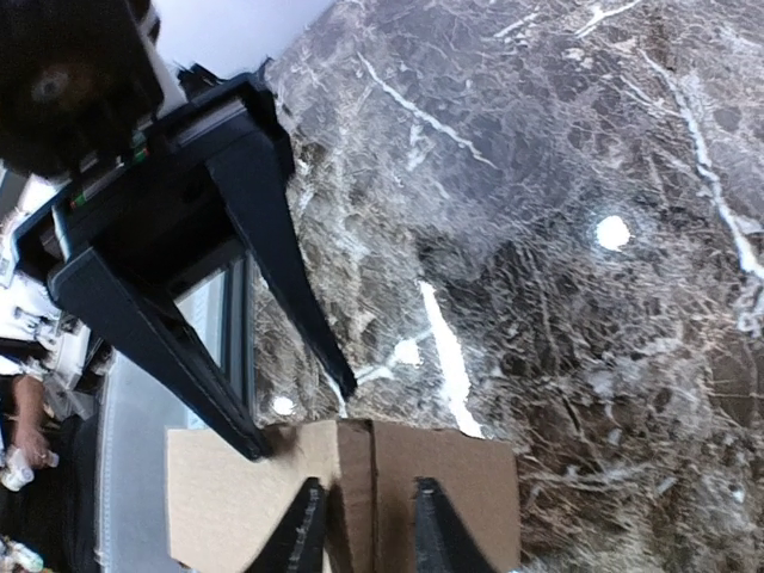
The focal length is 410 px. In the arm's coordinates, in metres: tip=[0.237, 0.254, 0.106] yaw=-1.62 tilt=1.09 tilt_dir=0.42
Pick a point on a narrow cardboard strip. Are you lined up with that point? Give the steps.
Narrow cardboard strip: pixel (356, 478)
Going straight down, the gripper lands at: (372, 494)
Gap right in the image ≈ -0.001 m
Gap up in the image ≈ 0.004 m
Image right, in the arm's axes = (cos(yaw), sin(yaw)) = (cos(-1.62), sin(-1.62)) = (-0.049, -0.999)
Image up, in the arm's axes = (-sin(yaw), cos(yaw)) = (0.999, -0.049)
Move = gap right × image right + gap up × image up = -0.001 × (-0.049, -0.999) + 0.004 × (0.999, -0.049) = (0.004, 0.001) m
Goal = tip + move = (0.237, 0.254) + (0.004, 0.001) = (0.241, 0.255) m
Length of the move = √(0.004² + 0.001²) = 0.004 m
Lined up (within 0.02 m)? 0.004 < 0.02, so yes
